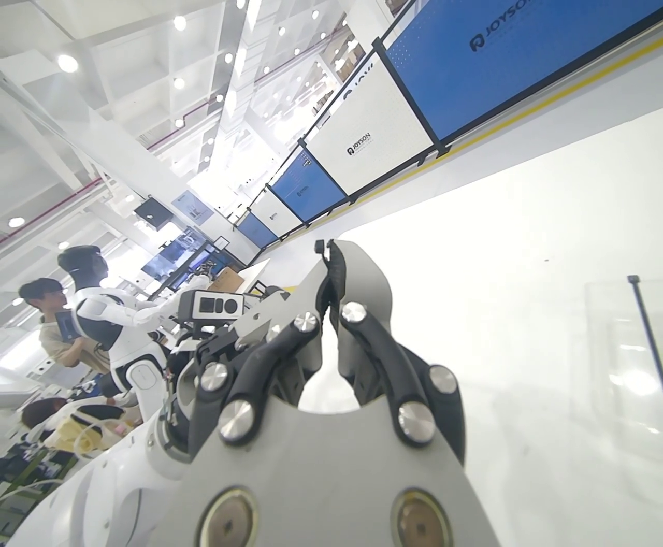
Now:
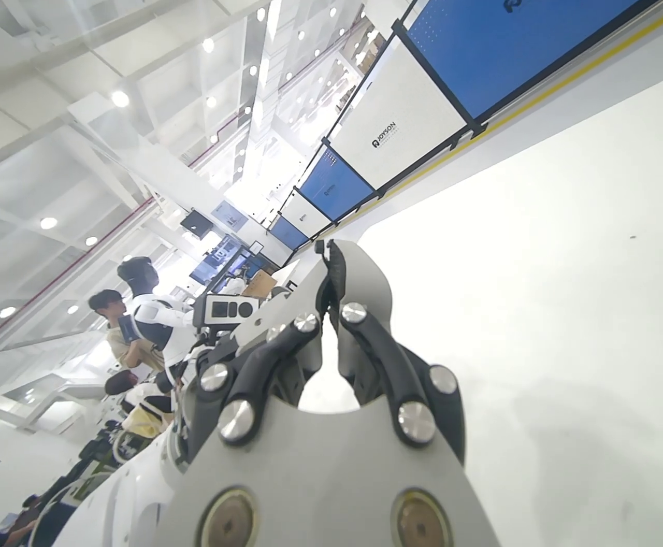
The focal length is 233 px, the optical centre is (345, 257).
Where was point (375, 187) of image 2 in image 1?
[347, 193]
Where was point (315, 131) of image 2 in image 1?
[290, 130]
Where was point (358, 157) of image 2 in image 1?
[333, 162]
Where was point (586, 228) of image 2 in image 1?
[512, 250]
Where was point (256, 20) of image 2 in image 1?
[235, 7]
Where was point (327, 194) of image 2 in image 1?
[299, 195]
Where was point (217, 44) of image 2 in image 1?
[189, 23]
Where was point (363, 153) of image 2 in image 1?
[338, 159]
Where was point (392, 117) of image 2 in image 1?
[367, 128]
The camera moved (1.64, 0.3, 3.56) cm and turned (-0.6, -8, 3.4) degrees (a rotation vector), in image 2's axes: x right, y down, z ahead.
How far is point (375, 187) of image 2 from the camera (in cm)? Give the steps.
In image 1: (347, 193)
Lens distortion: small
With the camera's turn undone = (347, 193) rotated by (0.6, 8, -3.4) degrees = (376, 189)
Parallax in y = 189 - 187 = 2 px, too small to triangulate
Estimated depth ≈ 299.3 cm
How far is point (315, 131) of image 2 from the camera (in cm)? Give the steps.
In image 1: (290, 130)
Lens distortion: small
With the camera's turn undone = (290, 130) rotated by (0.6, 8, -3.4) degrees = (316, 132)
Parallax in x = 316 - 315 = 1 px, too small to triangulate
Estimated depth ≈ 555.8 cm
